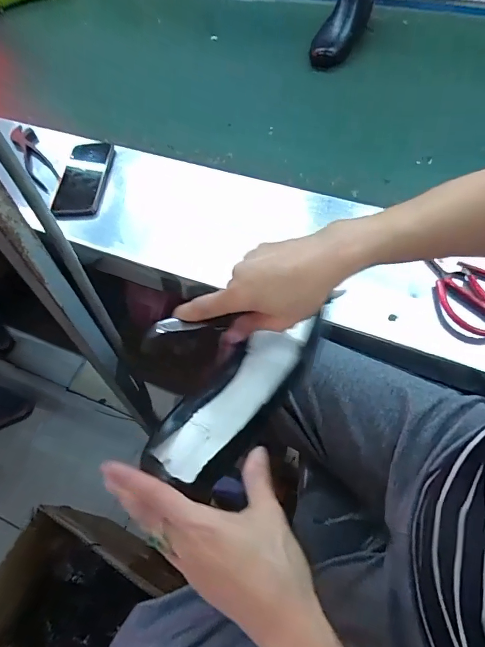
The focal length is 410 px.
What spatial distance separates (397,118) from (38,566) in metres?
1.37

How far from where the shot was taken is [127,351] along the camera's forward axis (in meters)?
1.02

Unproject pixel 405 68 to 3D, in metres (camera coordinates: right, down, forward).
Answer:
(0.396, -0.618, 0.989)

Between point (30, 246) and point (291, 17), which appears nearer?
point (30, 246)

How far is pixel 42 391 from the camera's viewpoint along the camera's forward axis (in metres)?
1.32

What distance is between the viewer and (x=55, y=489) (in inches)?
44.26

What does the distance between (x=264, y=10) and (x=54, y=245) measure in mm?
1096

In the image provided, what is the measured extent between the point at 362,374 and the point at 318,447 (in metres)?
0.11

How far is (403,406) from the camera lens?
1.586 ft

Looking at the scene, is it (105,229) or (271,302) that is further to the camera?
(105,229)

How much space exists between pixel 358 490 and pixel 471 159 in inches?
39.37

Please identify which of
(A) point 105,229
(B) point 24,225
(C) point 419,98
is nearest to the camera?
(B) point 24,225

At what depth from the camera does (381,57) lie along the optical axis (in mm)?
975

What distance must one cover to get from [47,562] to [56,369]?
2.182 feet

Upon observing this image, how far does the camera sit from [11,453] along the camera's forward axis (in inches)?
47.01

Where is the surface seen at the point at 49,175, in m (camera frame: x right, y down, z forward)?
(-0.348, -0.267, 0.725)

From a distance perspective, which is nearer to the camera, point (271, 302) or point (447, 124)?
point (271, 302)

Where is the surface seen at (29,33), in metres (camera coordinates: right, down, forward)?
(-0.618, -0.837, 1.158)

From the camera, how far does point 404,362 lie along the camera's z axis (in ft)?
1.77

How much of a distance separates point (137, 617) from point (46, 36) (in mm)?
1431

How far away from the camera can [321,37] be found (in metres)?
0.90

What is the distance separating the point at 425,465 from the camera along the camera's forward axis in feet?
1.46

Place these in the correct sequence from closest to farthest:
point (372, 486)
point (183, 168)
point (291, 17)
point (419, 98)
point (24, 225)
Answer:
point (24, 225), point (372, 486), point (183, 168), point (419, 98), point (291, 17)
